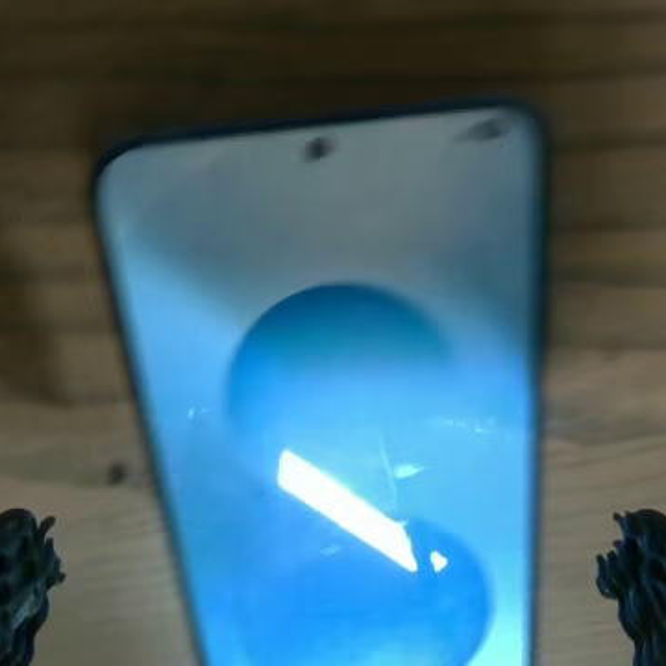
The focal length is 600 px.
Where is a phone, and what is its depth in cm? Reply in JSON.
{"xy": [322, 243], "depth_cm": 10.2}
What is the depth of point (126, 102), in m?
0.097
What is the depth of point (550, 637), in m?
0.146
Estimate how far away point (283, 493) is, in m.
0.117
